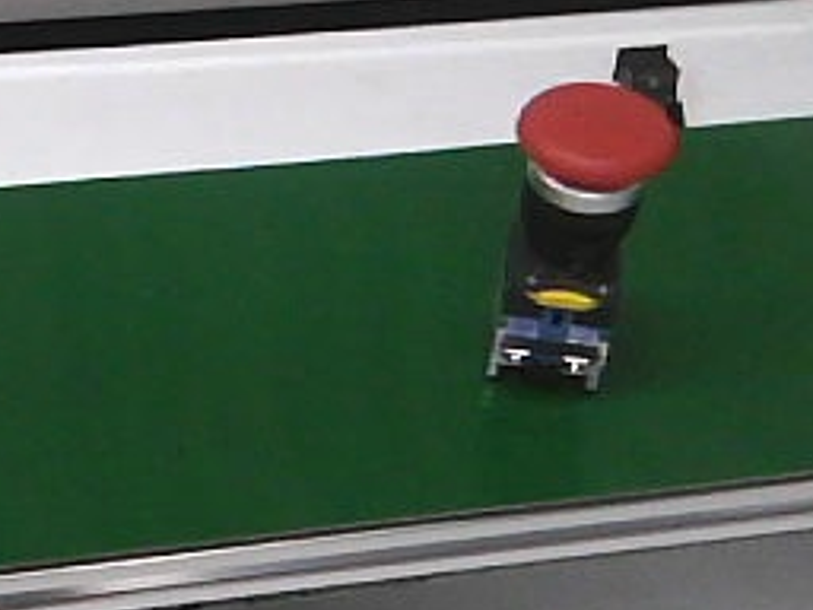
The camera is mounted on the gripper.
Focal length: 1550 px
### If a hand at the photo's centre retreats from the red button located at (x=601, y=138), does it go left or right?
left

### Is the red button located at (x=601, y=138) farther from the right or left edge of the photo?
left

